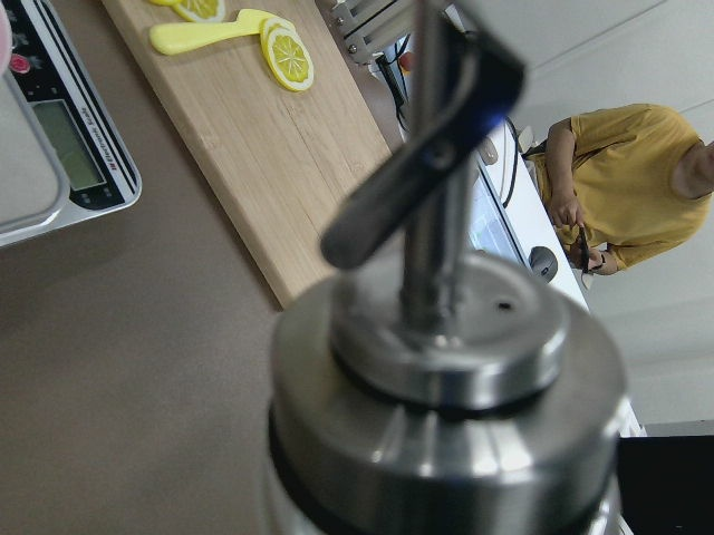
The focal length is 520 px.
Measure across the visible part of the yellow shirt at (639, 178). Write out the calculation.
Actual span: about 51.1 cm
Opposite edges: (625, 107), (654, 254)
Span in the image = sqrt((654 - 625)^2 + (254 - 107)^2) = 150 px
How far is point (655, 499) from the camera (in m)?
0.66
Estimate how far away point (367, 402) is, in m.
0.12
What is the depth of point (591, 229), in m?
1.72
